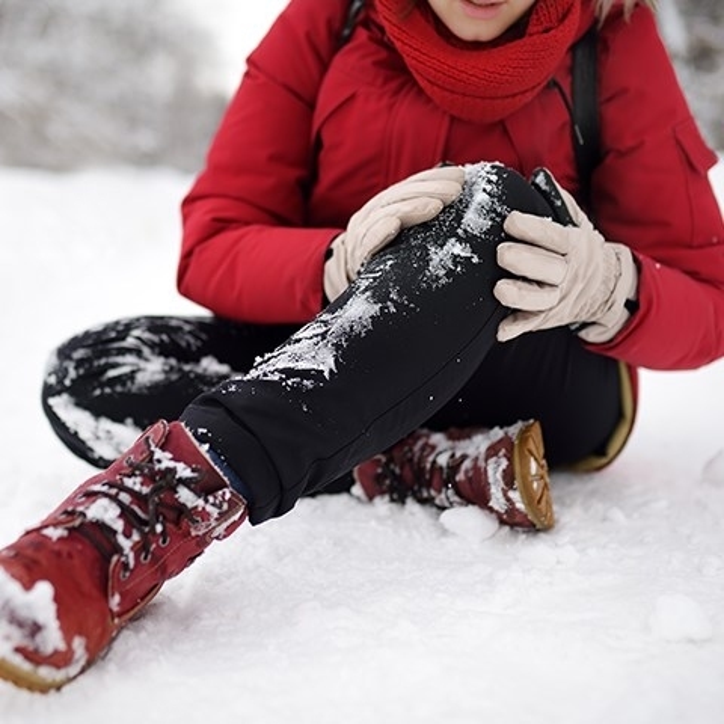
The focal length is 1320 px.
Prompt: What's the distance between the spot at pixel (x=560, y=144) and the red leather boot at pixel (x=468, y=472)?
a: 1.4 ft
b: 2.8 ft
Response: a

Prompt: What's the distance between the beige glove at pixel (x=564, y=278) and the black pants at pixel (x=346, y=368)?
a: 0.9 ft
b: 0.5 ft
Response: a

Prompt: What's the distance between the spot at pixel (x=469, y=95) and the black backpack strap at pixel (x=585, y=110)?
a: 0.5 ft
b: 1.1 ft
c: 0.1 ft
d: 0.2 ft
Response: a

